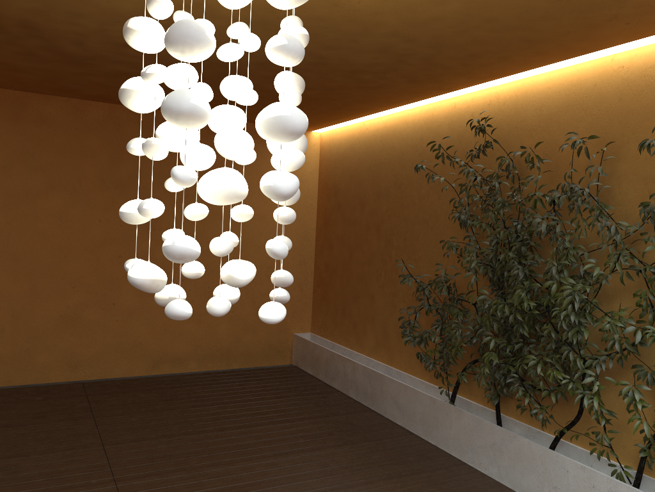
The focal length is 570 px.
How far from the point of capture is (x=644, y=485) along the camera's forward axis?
3396mm

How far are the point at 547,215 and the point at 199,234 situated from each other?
13.8 ft

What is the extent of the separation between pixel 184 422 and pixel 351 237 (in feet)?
9.02

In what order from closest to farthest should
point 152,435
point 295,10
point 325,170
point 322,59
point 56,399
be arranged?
point 295,10 < point 322,59 < point 152,435 < point 56,399 < point 325,170

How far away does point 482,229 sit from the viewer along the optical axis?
4.27 metres

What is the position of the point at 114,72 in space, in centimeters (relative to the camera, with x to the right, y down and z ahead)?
(-179, -146, 478)

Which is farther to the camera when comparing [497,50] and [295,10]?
[497,50]

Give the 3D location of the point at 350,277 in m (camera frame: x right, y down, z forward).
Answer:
(0.26, 0.37, 6.56)

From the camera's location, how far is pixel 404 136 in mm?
5691

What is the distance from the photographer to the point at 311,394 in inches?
237

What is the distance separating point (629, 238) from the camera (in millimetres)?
3546

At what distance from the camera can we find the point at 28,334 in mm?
5875

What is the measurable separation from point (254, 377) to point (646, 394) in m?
4.23

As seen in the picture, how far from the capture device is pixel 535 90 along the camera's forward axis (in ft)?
13.9

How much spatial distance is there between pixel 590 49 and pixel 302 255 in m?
4.42

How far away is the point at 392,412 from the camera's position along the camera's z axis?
17.4 feet

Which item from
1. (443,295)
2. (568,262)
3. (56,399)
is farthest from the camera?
(56,399)

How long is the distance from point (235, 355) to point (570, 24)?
17.1 ft

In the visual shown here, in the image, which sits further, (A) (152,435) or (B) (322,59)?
(A) (152,435)

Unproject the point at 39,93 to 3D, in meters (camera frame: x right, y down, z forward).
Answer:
(-2.93, -1.55, 5.78)

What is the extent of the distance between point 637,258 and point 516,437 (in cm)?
149

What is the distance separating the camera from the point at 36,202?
5.84 meters

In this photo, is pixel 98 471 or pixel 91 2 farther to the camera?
pixel 98 471
